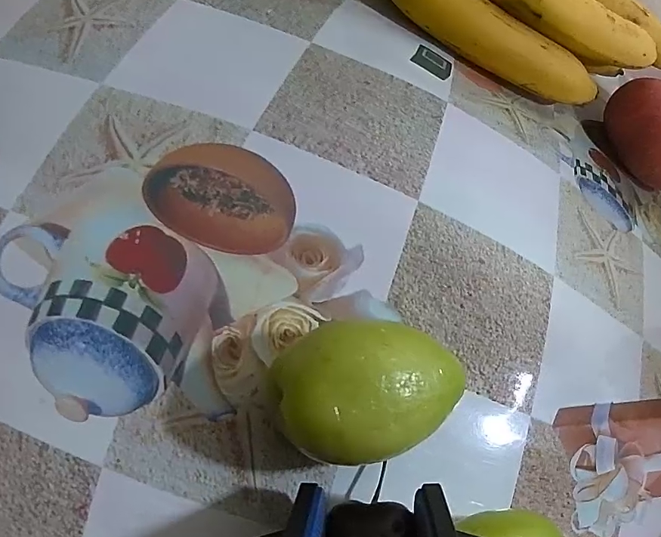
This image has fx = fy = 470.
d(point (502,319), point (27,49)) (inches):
9.0
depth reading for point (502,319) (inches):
6.5
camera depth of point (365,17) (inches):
8.5
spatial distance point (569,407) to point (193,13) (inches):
9.2
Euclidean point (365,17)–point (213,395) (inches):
7.7
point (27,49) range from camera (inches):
6.1
